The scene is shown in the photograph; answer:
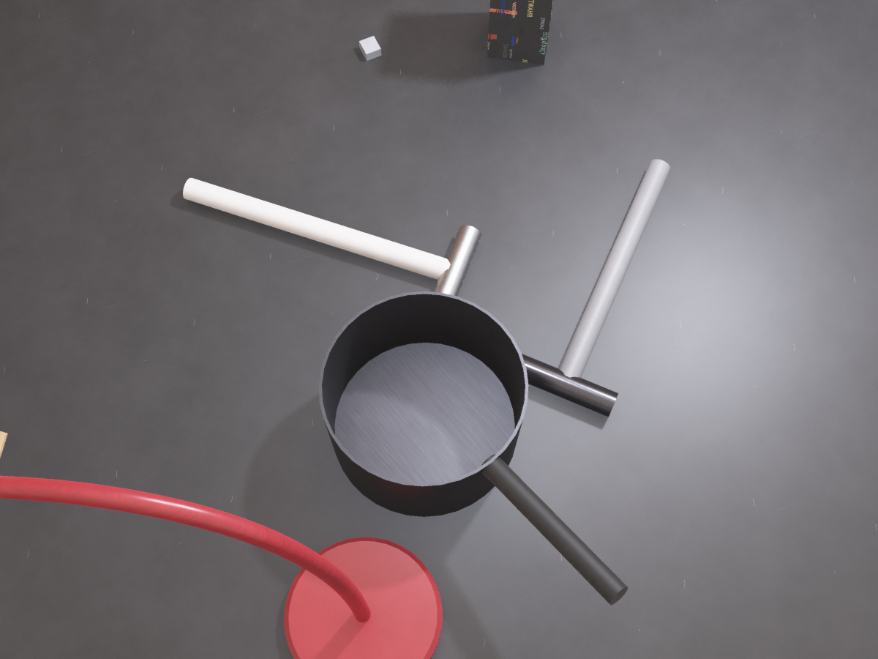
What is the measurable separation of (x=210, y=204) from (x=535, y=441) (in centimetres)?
45.4

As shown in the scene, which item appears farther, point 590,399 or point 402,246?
point 402,246

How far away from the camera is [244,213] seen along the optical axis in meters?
1.26

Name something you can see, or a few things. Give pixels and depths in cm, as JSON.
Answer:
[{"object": "hammer", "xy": [601, 306], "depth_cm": 120.5}, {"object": "block", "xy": [370, 48], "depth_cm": 136.4}]

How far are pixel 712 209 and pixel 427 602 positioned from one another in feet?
1.82

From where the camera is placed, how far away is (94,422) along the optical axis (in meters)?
1.18

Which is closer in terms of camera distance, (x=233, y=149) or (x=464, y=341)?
(x=464, y=341)

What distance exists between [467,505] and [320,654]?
0.673 ft

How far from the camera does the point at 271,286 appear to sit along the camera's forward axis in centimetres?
124.3

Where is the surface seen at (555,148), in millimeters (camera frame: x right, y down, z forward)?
(137, -213, 1320)

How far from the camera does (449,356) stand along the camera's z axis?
1.20 metres

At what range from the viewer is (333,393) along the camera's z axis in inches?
44.99

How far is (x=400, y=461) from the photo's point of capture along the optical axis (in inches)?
45.43

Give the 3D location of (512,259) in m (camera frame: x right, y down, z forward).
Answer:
(0.082, -0.078, 1.258)

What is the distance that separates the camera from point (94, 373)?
1199 millimetres

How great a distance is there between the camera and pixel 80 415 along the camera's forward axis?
1.18 m

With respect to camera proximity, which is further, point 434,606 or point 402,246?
point 402,246

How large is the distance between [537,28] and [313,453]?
22.03 inches
